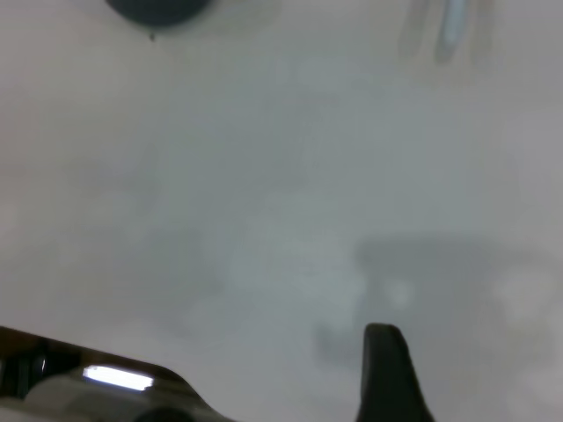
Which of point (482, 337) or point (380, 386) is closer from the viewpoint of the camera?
point (380, 386)

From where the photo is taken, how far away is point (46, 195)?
420 mm

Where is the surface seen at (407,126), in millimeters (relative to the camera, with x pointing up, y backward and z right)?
(66, -395, 96)

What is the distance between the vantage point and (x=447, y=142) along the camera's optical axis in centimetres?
39.0

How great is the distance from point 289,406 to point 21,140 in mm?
291

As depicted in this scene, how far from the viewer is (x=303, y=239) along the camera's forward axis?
0.395 metres

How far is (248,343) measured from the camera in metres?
0.393

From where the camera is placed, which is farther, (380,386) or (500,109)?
(500,109)

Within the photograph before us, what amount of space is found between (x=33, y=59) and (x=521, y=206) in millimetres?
389

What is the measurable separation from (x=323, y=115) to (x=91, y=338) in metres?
0.243

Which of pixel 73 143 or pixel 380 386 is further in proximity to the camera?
pixel 73 143

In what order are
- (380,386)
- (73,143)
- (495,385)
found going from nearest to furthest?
(380,386)
(495,385)
(73,143)

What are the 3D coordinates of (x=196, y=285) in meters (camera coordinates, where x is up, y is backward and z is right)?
(-0.052, -0.401, -0.060)

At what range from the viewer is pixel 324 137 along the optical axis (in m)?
0.400

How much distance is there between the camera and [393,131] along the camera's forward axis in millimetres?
395

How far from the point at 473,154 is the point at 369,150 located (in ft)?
0.243

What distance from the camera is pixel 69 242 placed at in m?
0.414

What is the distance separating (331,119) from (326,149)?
2.3 centimetres

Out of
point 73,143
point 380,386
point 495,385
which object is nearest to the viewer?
point 380,386

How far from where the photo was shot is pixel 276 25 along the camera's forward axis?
16.29 inches

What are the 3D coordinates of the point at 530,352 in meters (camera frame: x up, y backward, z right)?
(-0.095, -0.371, 0.173)

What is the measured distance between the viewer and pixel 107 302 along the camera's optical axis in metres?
0.407

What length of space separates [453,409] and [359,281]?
0.107 metres
